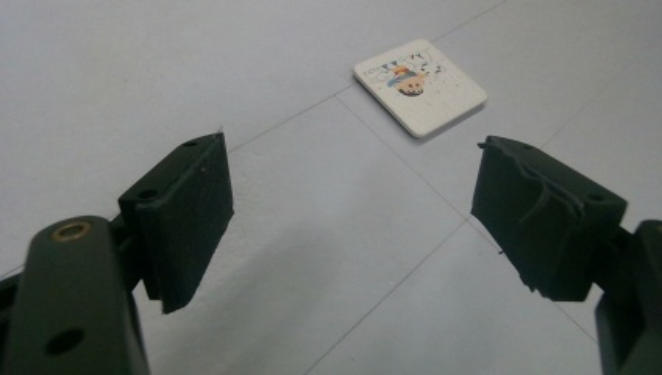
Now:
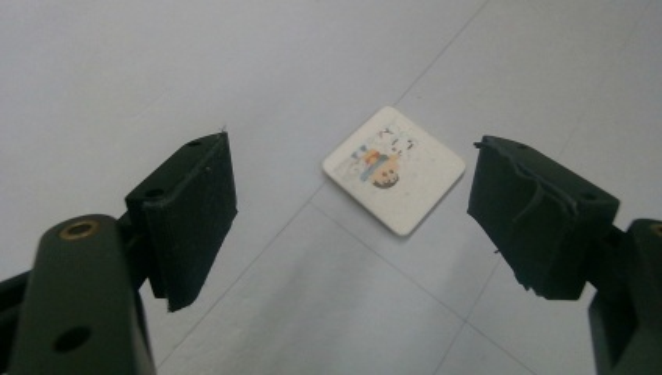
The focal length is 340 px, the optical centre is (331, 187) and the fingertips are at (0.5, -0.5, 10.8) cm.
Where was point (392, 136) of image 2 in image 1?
[423, 60]
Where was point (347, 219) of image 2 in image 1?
[367, 115]
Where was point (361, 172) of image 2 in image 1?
[389, 80]
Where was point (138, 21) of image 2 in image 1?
out of view
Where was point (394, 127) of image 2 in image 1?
[425, 54]
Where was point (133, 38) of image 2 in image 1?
out of view
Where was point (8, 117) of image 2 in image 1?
out of view
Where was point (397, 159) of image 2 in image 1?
[424, 77]
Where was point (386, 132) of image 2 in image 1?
[417, 55]
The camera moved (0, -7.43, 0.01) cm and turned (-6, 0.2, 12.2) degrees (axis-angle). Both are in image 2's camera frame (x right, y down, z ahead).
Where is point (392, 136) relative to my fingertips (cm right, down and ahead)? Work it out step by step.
In image 1: (423, 60)
Lens distortion: small
With the camera's turn undone = (423, 60) rotated by (6, -0.2, -12.2) degrees = (392, 0)
Parallax in y = 0 - 136 = -136 px
Pixels from centre = 0 - 187 = -187 px
Depth = (focal length * move down - pixels from centre * move ahead) / parallax = (340 * (-7.43) - (-187) * 0.01) / (-136) = (-2526.2 - (-1.87)) / (-136) = -2524.33 / (-136) = 18.6 cm
Right of the camera = (x - centre x) * depth / focal length = (392 - 331) * 18.6 / 340 = 3.3 cm
Down from the camera = (y - centre y) * depth / focal length = (136 - 187) * 18.6 / 340 = -2.8 cm
Offset = (right, down, depth) - fingertips = (3.3, -2.8, 18.6) - (0.5, -0.5, 10.8) = (2.8, -2.3, 7.8) cm
Between the fingers? no
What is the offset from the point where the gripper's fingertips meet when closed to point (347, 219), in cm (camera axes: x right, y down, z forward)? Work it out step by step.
In image 1: (367, 115)
Lens distortion: small
With the camera's turn undone = (367, 115) rotated by (6, -0.2, -12.2) degrees = (347, 71)
Parallax in y = 71 - 219 = -148 px
Pixels from centre = 71 - 187 = -116 px
Depth = (focal length * move down - pixels from centre * move ahead) / parallax = (340 * (-7.43) - (-116) * 0.01) / (-148) = (-2526.2 - (-1.16)) / (-148) = -2525.04 / (-148) = 17.1 cm
Right of the camera = (x - centre x) * depth / focal length = (347 - 331) * 17.1 / 340 = 0.8 cm
Down from the camera = (y - centre y) * depth / focal length = (219 - 187) * 17.1 / 340 = 1.6 cm
Offset = (right, down, depth) - fingertips = (0.8, 1.6, 17.1) - (0.5, -0.5, 10.8) = (0.3, 2.1, 6.3) cm
Between the fingers? no
